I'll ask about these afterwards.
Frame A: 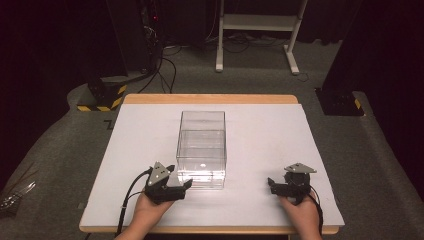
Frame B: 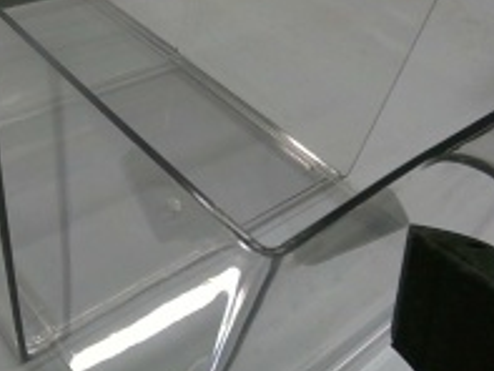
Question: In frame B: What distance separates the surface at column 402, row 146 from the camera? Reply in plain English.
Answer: Roughly 28 centimetres from the viewpoint.

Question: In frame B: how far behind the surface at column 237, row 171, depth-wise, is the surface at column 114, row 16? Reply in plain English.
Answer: 7 centimetres more distance.

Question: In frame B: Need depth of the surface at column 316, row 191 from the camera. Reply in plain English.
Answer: 24 centimetres or so.

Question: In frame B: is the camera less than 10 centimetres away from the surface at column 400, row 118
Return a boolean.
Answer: False

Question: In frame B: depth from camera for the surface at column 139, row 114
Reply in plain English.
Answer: Approximately 25 centimetres.

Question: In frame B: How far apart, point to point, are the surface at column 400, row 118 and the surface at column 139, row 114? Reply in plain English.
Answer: 13 centimetres or so.

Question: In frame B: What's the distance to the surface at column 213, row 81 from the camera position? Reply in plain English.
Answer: 28 centimetres or so.

